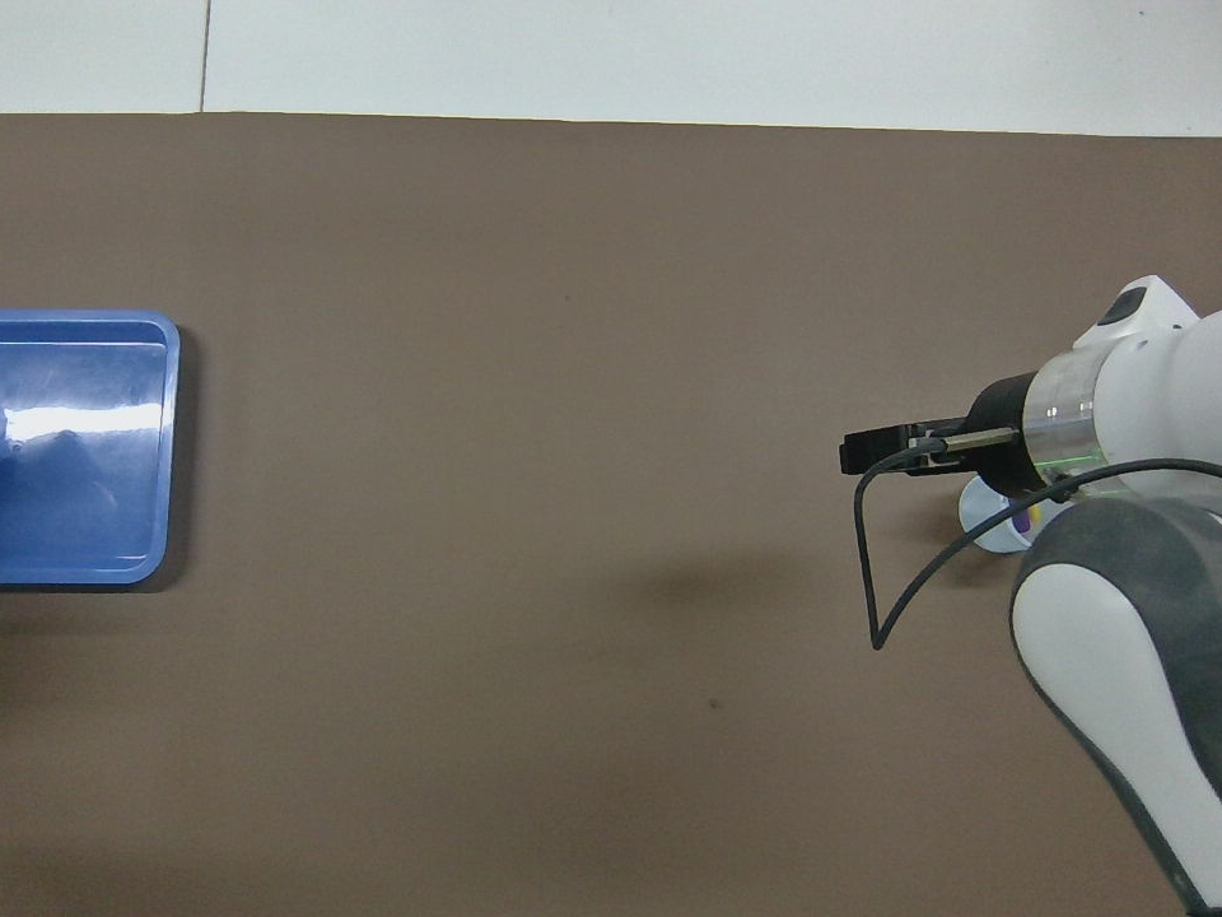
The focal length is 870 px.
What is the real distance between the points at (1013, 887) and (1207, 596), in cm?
65.1
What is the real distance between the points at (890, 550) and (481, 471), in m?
0.42
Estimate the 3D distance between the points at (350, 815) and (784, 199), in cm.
76.1
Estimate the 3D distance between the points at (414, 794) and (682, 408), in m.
0.46
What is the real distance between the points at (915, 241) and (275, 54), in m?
0.71
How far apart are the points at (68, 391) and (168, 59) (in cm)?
37.4
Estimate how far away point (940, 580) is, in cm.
88.6
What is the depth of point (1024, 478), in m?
0.50
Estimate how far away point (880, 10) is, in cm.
96.5
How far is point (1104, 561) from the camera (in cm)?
34.0
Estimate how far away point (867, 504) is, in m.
0.90
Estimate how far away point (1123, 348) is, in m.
0.43
